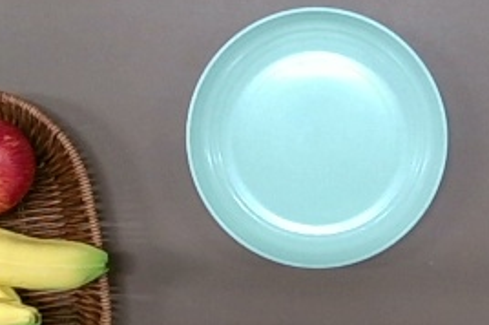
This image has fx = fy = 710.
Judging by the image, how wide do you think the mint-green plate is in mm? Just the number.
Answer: 197
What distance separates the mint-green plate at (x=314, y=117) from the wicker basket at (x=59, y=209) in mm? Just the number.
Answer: 219
